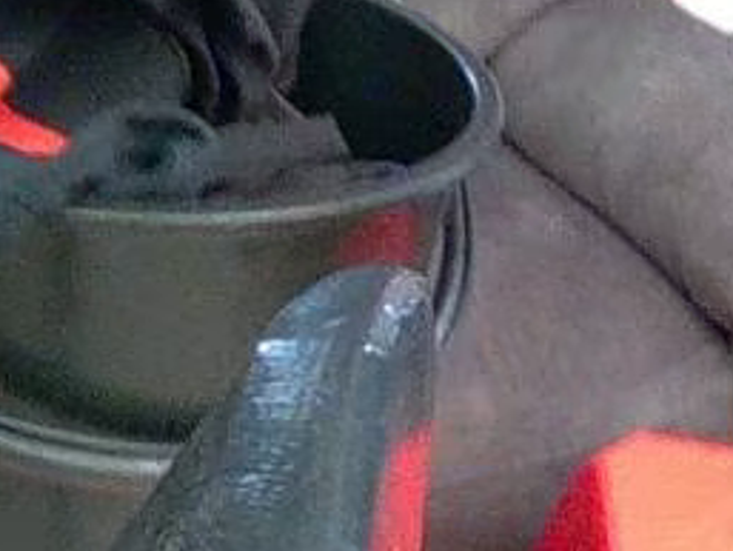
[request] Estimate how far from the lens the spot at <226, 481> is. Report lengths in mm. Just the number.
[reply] 65
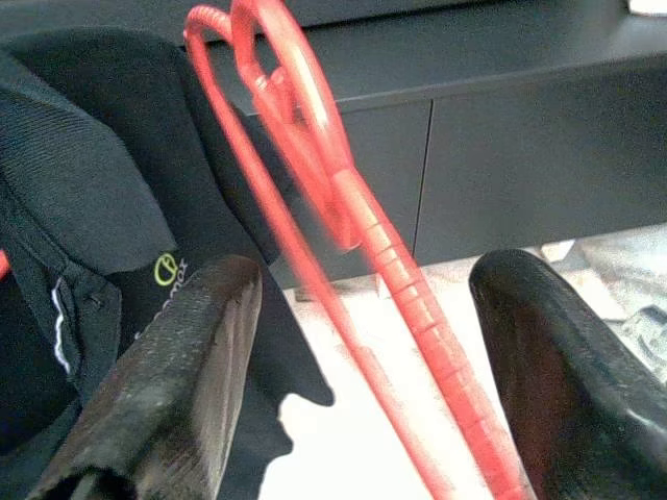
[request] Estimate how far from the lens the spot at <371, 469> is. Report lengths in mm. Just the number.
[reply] 718
